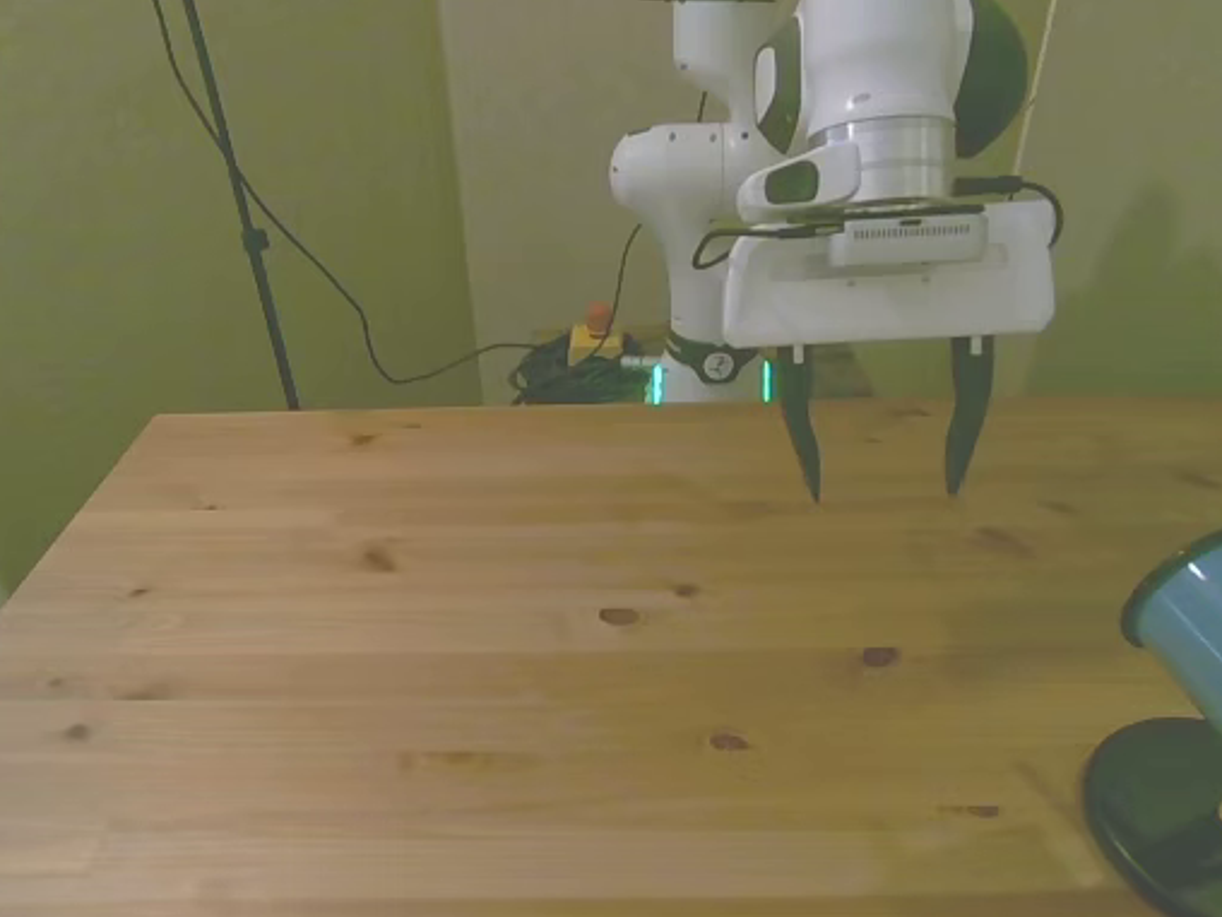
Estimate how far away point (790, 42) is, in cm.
60.6
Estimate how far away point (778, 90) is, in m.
0.62
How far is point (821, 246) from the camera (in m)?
0.58
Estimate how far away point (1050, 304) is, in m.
0.58
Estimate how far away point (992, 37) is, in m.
0.63
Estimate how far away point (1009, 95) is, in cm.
63.2
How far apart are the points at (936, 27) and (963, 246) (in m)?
0.12
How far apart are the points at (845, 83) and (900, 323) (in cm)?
14.5
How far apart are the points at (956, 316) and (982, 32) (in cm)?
20.4
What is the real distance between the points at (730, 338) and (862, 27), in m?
0.19
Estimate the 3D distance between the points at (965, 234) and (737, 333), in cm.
14.7
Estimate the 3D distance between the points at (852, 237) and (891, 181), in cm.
3.9
